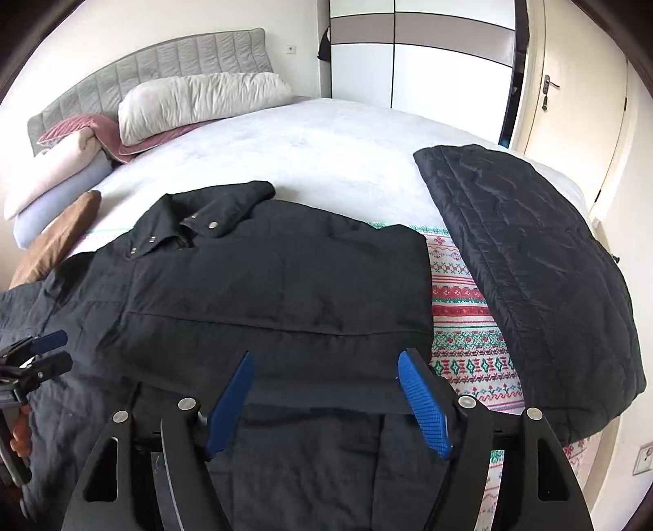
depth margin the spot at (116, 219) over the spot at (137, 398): 10.7 in
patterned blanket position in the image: (460, 302)
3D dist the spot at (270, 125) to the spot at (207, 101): 17.6 in
